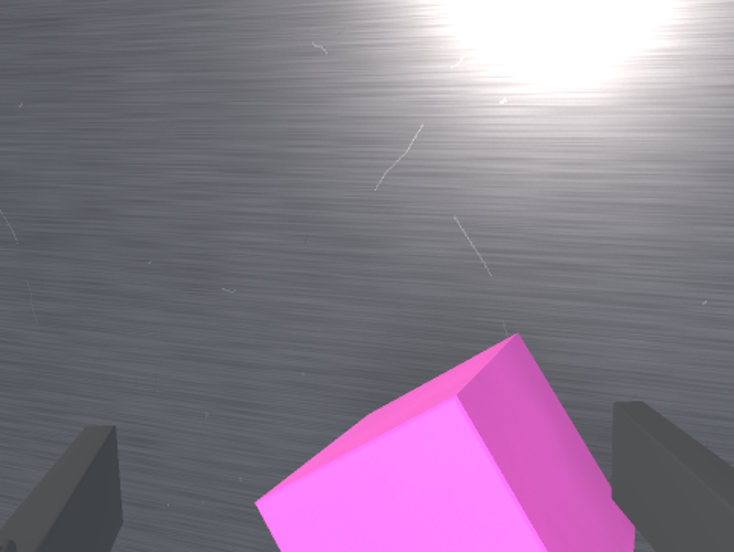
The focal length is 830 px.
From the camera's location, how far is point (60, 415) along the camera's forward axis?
1.214 ft

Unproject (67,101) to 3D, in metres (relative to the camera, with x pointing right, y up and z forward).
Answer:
(-0.129, 0.075, 0.353)

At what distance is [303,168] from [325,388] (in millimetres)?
86

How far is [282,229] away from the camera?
325 millimetres

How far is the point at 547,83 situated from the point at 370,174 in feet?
0.23

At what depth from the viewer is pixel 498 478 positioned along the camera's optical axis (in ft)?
0.68

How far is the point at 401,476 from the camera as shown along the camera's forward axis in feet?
0.70

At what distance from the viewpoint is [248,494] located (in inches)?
13.45

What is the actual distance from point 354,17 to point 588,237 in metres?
0.12

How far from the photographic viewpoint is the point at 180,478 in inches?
13.85

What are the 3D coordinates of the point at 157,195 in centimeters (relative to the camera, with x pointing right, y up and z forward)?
(-8.7, 3.3, 34.2)

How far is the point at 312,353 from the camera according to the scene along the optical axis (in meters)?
0.33

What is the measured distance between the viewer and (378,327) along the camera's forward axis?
1.037 ft

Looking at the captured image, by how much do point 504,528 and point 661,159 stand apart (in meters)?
0.14
